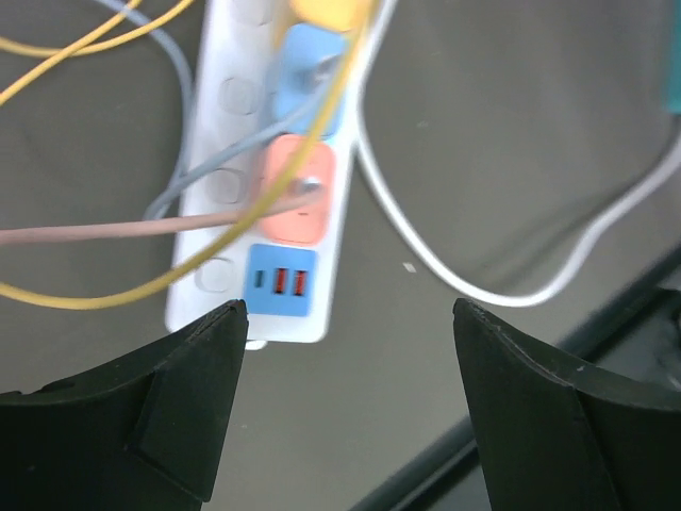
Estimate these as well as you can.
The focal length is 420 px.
To line up with the strip at pixel (209, 160), the gripper must shift left.
The approach depth from the fingertips to the strip at pixel (209, 160) is about 71 millimeters.
